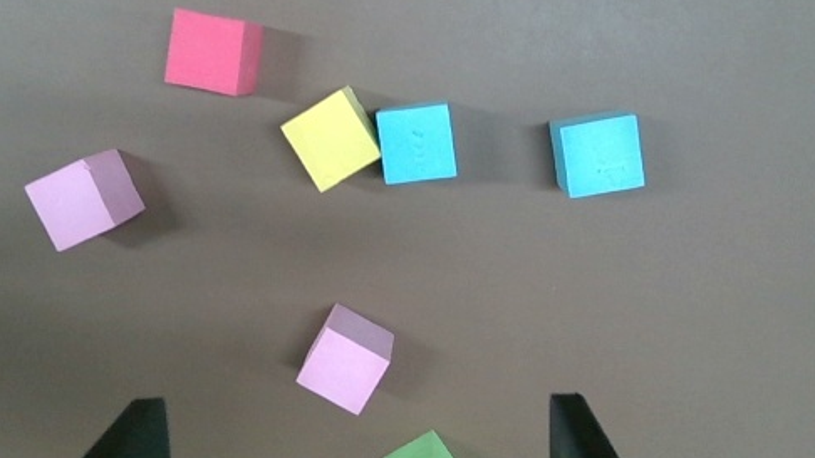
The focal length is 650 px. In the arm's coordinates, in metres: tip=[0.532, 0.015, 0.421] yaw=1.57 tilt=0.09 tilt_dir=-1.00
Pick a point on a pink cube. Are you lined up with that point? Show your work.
Pink cube: pixel (344, 359)
Going straight down, the gripper lands at: (419, 166)
Offset right in the picture ≈ -0.066 m
Offset up in the picture ≈ -0.168 m
Picture right, in the arm's axes = (cos(yaw), sin(yaw)) = (cos(1.57), sin(1.57)) = (0.001, 1.000)
Picture up, in the arm's axes = (-sin(yaw), cos(yaw)) = (-1.000, 0.001)
Move = offset right * picture right + offset up * picture up = -0.066 * (0.001, 1.000) + (-0.168) * (-1.000, 0.001) = (0.168, -0.066) m
Target = tip + move = (0.532, 0.015) + (0.168, -0.066) = (0.700, -0.051) m
Distance to move = sqrt(0.168^2 + (-0.066)^2) = 0.180 m
Lined up (within 0.02 m)? 0.180 >= 0.02, so no
